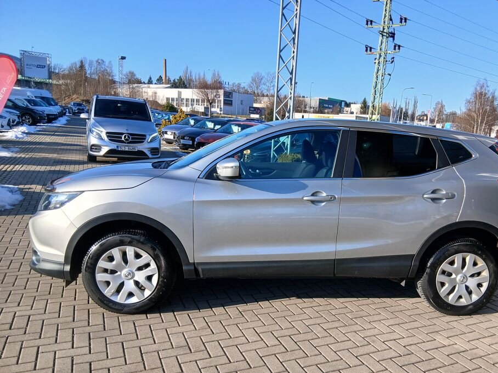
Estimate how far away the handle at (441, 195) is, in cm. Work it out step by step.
Endpoints: (423, 197), (455, 193)
Physical span ≈ 24.9 cm
Span in the image = √((455 - 423)² + (197 - 193)²) = 32 px
Focal length ≈ 420 px
Distance from the camera = focal length · physical span / span in the image = 420 · 24.9 / 32 = 326.8 cm
